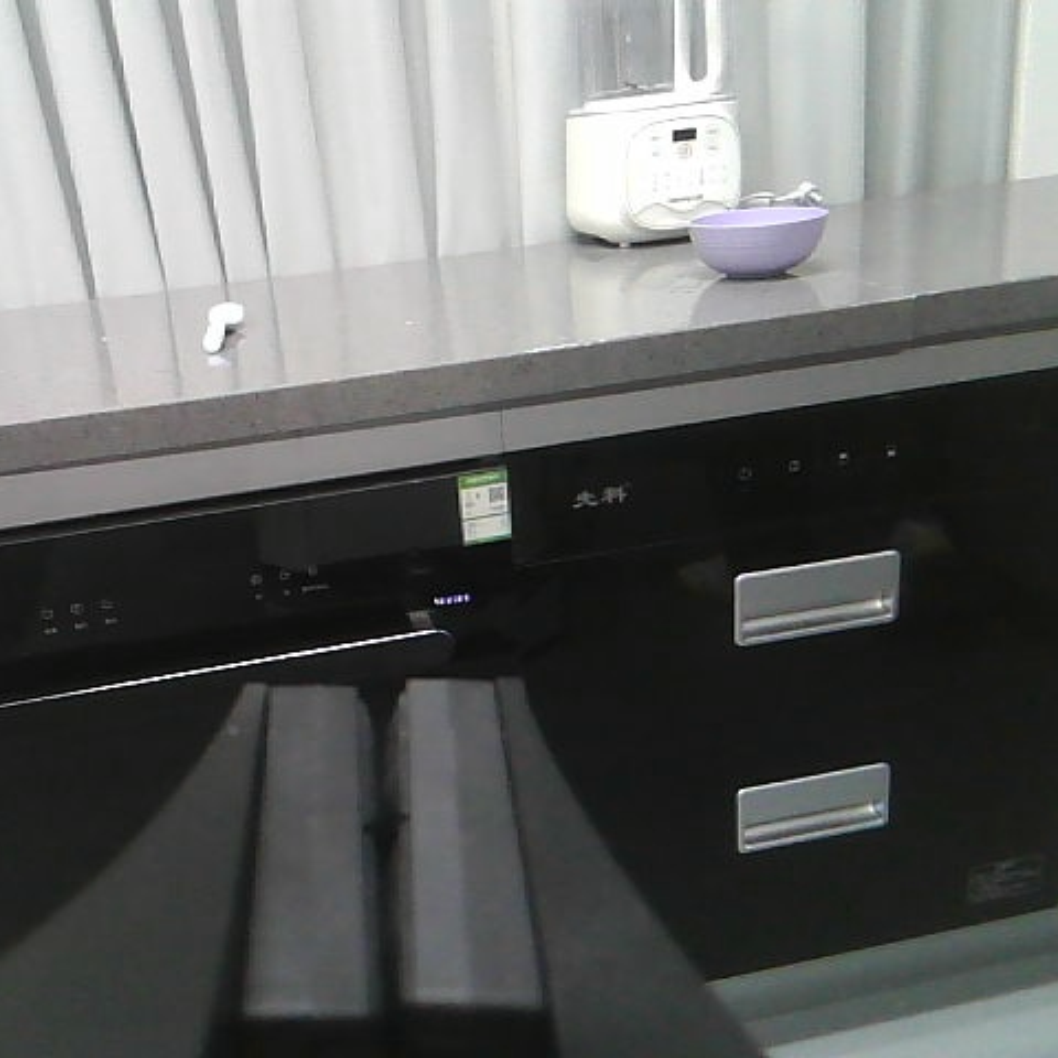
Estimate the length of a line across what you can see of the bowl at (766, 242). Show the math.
Actual span: about 11.8 cm
Opposite edges: (693, 242), (818, 242)
Apparent span = 818 - 693 = 125 px
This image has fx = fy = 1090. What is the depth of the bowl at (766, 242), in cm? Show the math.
Depth = focal length * actual span / apparent span = 1090 * 11.8 / 125 = 102.9 cm
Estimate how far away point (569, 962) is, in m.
0.072
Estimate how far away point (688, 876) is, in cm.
113.1
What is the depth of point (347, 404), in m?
0.916
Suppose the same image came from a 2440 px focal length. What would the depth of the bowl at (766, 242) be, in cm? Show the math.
Depth = focal length * actual span / apparent span = 2440 * 11.8 / 125 = 230.3 cm
